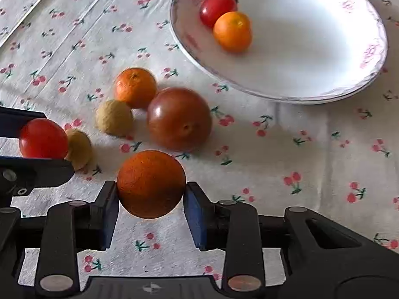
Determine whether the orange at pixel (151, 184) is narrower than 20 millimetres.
No
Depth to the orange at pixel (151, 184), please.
Approx. 5.2 inches
